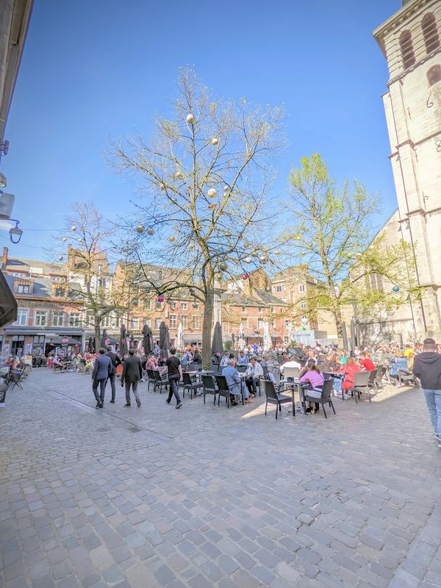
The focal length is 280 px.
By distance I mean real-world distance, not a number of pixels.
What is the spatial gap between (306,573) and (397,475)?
8.16 ft

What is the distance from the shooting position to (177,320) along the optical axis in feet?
140

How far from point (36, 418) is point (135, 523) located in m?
6.37

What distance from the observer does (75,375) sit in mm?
19312

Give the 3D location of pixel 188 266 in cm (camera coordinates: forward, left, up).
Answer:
(1236, 140, 121)

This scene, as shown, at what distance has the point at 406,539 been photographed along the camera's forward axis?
8.87 feet

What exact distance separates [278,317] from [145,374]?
9259 mm

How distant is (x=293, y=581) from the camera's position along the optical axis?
2244mm

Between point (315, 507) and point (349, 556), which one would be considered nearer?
point (349, 556)

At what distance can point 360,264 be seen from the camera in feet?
59.2

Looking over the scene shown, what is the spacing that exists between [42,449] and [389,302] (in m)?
17.9

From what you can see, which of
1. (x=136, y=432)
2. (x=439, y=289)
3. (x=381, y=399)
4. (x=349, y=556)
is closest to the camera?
(x=349, y=556)

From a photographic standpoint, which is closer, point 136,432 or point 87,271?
point 136,432

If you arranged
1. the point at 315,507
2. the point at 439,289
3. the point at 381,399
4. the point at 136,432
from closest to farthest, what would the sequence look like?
the point at 315,507
the point at 136,432
the point at 381,399
the point at 439,289

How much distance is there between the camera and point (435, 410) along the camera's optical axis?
538 cm

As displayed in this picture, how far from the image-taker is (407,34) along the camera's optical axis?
29.0 metres

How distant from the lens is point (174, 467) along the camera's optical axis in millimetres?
4406

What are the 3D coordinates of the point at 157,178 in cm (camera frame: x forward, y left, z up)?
(1205, 268, 491)

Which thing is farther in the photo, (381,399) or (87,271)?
(87,271)

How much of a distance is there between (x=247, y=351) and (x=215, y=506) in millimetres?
22457

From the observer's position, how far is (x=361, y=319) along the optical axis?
27953 millimetres

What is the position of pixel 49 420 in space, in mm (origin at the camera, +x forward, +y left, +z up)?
(7500, 4540, -3368)

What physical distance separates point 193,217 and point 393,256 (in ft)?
44.6
